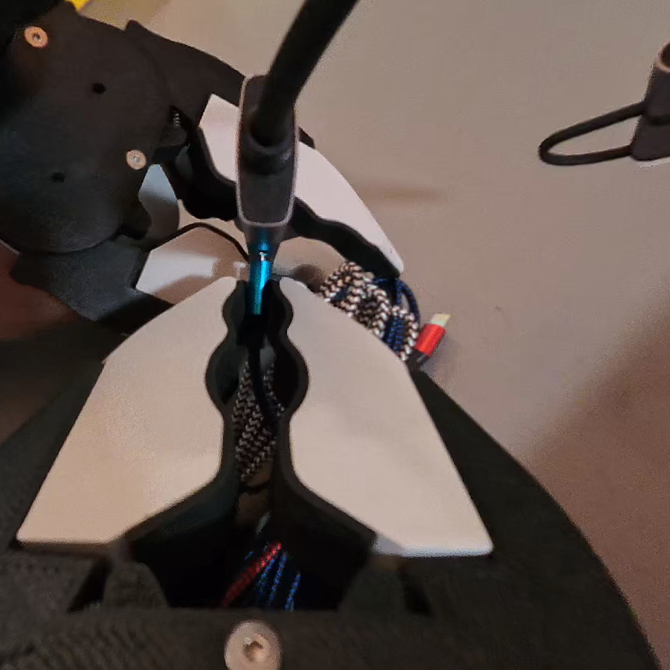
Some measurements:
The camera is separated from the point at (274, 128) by 8 cm.
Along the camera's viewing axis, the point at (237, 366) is 12 cm out.
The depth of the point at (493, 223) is 22 cm.
